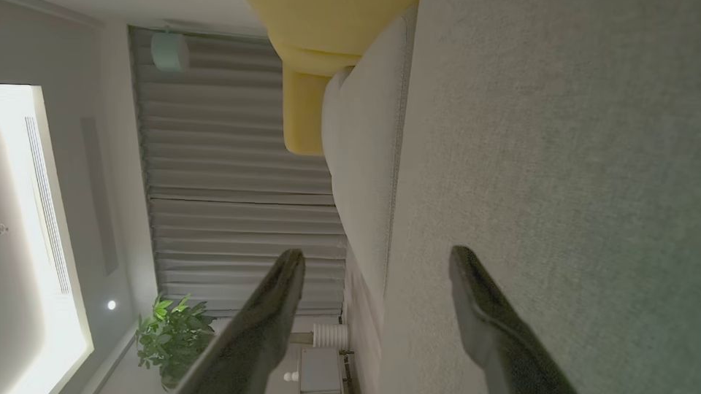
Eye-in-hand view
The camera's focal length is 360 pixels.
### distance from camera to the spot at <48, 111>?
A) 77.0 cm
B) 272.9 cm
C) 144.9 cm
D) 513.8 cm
B)

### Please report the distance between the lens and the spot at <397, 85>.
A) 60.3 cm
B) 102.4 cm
A)

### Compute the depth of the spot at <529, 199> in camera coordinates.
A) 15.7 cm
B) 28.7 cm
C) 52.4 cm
A)

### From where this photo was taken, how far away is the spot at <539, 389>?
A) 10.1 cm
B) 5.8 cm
B)

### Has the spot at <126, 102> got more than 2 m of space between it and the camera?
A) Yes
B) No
A)

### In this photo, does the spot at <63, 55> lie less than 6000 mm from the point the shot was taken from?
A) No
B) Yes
B)

